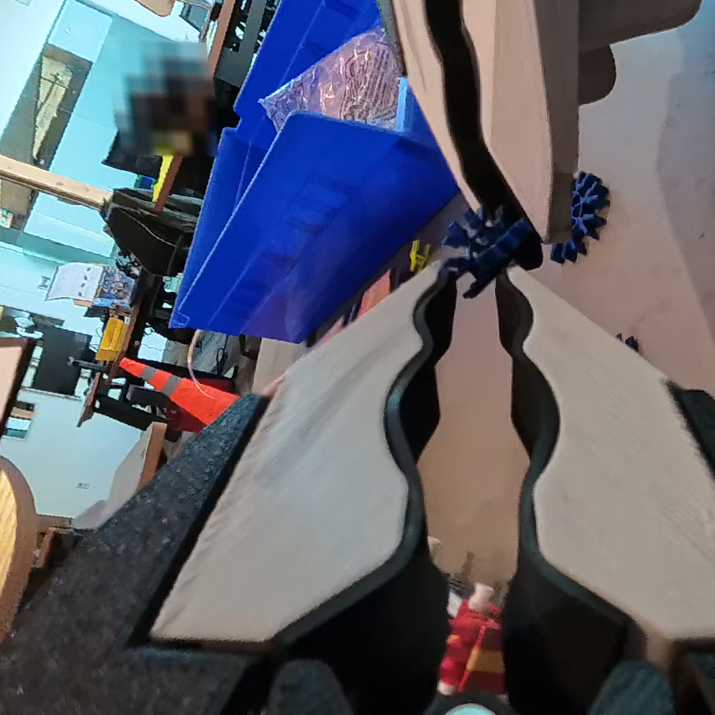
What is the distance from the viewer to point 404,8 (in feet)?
0.539

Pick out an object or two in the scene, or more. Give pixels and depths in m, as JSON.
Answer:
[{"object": "small blue snowflake-shaped connector", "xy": [485, 246], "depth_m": 0.136}]

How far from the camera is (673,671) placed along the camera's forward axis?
5.7 cm

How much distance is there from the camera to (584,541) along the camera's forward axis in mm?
69

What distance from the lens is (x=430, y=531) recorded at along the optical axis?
29.2 centimetres

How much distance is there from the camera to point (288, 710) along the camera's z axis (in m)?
0.060

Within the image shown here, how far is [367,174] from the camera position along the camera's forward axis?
0.347 meters

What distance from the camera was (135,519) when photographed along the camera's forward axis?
3.27 inches

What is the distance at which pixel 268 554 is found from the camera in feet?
0.247
